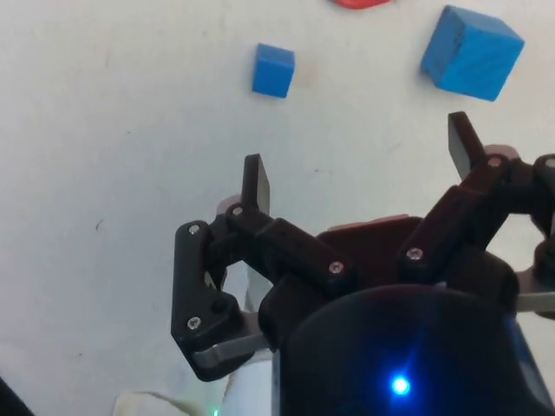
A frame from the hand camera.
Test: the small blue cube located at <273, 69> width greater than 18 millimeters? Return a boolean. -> true
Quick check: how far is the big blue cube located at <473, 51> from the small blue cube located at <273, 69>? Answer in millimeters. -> My estimate is 146 millimeters.
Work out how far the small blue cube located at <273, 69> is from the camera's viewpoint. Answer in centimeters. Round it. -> Somewhere near 41 centimeters.
